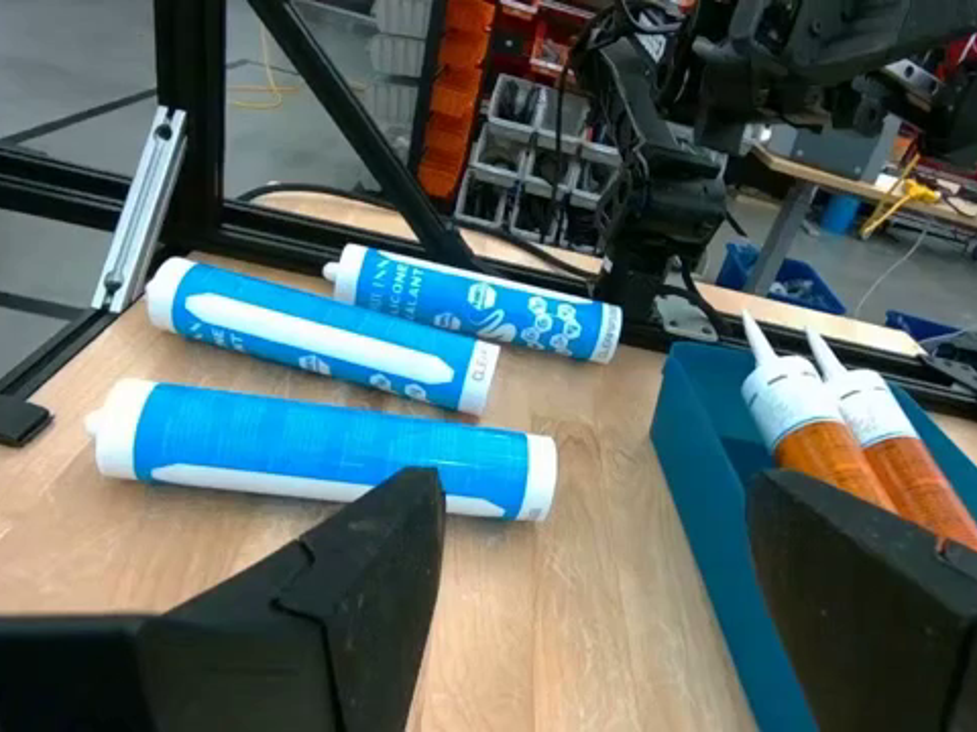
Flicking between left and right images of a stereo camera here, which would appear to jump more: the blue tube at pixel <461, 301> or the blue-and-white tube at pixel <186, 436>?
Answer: The blue-and-white tube.
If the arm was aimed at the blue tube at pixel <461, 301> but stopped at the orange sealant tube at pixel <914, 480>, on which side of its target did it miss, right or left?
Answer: Right.
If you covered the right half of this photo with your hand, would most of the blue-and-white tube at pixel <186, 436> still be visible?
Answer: Yes.
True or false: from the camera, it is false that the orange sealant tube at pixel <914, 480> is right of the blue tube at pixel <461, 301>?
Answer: False.
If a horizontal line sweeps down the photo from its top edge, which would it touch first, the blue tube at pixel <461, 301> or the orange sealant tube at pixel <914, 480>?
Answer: The blue tube.
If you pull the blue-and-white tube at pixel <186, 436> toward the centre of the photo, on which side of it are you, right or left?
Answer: Right.
